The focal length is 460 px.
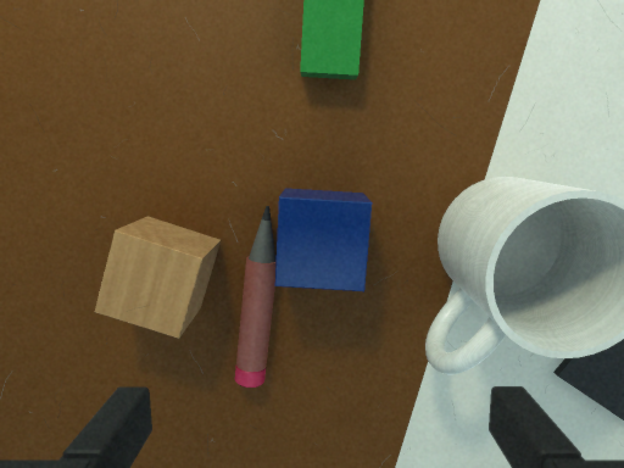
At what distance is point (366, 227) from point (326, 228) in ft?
0.06

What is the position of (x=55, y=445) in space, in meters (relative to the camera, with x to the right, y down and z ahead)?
(-0.160, 0.132, 0.286)

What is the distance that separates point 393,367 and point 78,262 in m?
0.19

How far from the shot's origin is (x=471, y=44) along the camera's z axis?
0.24 meters

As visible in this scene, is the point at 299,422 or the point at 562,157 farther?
the point at 299,422

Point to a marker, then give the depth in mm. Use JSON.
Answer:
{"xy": [256, 307], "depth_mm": 248}

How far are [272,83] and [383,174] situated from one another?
77 mm

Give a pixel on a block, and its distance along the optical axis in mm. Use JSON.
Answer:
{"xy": [322, 239], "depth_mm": 214}

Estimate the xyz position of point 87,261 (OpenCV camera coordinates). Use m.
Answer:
(-0.129, 0.016, 0.262)

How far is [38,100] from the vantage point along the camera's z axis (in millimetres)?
245

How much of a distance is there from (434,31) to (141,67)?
0.15 m

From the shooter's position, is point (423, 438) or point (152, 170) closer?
point (152, 170)

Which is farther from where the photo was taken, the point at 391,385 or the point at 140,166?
the point at 391,385

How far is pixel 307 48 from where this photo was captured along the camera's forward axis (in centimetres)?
22.3

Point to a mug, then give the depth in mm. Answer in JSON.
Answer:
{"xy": [534, 271], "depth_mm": 256}

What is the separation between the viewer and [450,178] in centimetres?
25.1

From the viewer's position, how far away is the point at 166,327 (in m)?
0.22

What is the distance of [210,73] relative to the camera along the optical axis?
24.2 centimetres

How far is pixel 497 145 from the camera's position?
247 millimetres

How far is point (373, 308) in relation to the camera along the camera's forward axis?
26.6 cm
